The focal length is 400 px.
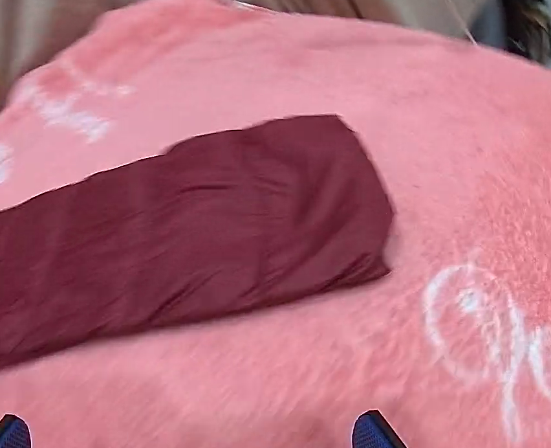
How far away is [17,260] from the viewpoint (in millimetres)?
220

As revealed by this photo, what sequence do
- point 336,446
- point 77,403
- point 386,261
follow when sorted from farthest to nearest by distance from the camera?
point 386,261 > point 77,403 > point 336,446

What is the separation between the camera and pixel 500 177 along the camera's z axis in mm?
208

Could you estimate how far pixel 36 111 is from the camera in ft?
1.462

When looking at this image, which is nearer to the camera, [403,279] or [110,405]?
[110,405]

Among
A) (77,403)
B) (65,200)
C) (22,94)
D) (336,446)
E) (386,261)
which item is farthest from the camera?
(22,94)

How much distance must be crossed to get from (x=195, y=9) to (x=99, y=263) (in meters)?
0.466

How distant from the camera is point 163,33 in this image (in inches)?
19.63

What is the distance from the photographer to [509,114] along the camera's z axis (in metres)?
0.248

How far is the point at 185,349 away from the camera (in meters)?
0.158

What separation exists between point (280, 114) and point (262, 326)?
0.181 metres

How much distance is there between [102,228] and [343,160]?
0.139m

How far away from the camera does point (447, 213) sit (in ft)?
0.651

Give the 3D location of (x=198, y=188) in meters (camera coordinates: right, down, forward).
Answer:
(-0.041, -0.020, 0.211)

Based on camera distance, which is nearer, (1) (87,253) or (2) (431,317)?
(2) (431,317)

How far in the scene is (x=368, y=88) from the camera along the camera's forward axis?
0.978ft

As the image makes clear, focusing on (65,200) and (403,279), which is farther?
(65,200)

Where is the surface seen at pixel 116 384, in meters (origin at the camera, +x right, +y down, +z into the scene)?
(-0.067, 0.067, 0.151)

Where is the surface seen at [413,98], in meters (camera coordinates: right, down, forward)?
(0.104, -0.095, 0.277)

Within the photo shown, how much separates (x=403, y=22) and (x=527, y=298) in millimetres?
670

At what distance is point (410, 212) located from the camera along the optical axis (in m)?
0.203

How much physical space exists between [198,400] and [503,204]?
7.22 inches

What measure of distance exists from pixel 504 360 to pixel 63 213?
265mm
